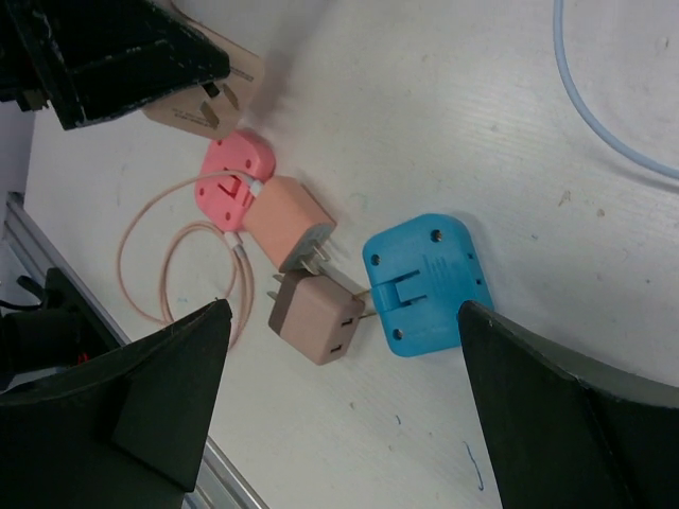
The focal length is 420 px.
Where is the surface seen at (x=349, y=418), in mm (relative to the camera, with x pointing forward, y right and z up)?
(249, 1, -94)

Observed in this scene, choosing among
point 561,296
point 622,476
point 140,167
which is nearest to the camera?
point 622,476

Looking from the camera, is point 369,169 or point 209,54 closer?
point 209,54

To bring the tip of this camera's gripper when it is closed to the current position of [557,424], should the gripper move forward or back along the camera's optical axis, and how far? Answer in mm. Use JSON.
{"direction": "back", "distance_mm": 69}

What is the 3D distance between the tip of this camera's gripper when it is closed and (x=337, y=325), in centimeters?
7.7

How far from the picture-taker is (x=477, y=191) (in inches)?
7.86

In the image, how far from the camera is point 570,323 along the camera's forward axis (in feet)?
0.581

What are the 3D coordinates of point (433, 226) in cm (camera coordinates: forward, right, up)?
(19.7, 4.0, 1.6)

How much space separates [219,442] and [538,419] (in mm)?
299

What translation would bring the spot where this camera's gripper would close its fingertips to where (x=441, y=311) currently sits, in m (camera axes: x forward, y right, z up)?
(0.045, 0.045, -0.005)

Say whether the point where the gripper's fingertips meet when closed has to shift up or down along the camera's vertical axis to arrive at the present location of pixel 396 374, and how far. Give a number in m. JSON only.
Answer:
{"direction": "down", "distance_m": 0.045}

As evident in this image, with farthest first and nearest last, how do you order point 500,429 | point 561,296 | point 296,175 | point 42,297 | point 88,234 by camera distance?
point 42,297
point 88,234
point 296,175
point 561,296
point 500,429

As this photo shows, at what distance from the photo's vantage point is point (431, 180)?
0.214 m

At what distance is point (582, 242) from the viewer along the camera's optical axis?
17.4cm

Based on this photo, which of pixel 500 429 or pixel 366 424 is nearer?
pixel 500 429

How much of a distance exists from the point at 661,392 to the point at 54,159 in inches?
24.87

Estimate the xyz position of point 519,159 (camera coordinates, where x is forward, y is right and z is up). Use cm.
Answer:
(18.8, 7.8, 4.6)

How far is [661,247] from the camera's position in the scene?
0.518 ft

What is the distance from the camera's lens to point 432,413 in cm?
21.7

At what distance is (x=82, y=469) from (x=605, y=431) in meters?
0.085

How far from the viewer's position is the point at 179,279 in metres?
0.354

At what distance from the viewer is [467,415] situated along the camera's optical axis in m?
0.206

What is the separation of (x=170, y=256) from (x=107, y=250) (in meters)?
0.122

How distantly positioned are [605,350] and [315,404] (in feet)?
0.549

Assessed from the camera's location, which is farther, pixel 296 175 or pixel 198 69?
pixel 296 175

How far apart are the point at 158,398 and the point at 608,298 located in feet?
0.549

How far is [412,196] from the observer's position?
221mm
